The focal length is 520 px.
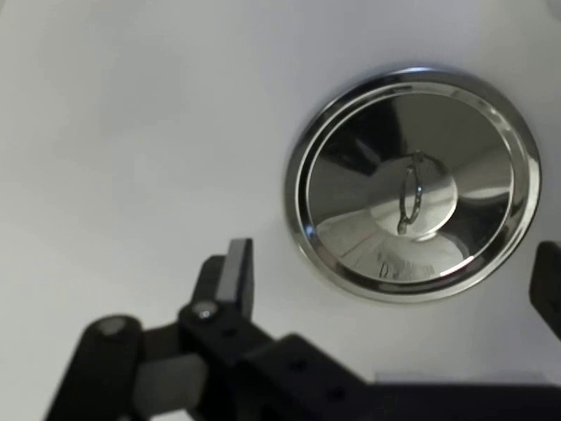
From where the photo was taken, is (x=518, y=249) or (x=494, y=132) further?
(x=518, y=249)

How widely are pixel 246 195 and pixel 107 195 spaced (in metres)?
0.059

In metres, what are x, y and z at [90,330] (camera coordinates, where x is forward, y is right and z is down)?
(0.109, -0.039, 0.025)

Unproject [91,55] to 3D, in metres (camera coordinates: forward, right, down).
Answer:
(0.198, -0.071, -0.059)

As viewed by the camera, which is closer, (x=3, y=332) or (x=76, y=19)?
(x=76, y=19)

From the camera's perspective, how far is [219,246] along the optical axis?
8.90 inches

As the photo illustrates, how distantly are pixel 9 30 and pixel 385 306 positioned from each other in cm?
18.8

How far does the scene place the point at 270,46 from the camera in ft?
0.628

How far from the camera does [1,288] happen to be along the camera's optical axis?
0.243 metres

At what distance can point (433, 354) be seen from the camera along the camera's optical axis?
0.784 feet

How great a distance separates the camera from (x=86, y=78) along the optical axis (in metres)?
0.201

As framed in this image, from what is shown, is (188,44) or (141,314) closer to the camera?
(188,44)

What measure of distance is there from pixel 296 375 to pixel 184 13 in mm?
146

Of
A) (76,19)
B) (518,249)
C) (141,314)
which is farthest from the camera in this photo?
(141,314)

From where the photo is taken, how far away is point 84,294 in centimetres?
24.1

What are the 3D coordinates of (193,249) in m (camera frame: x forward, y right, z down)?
(0.227, -0.038, 0.017)

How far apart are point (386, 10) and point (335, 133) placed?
4.8 centimetres

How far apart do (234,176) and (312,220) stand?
37 mm

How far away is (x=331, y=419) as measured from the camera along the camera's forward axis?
0.263ft

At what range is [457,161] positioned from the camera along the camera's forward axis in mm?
200

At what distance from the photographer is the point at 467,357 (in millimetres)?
239

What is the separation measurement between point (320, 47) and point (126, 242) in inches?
4.60

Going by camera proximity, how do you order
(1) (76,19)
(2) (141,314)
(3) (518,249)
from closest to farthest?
(1) (76,19), (3) (518,249), (2) (141,314)
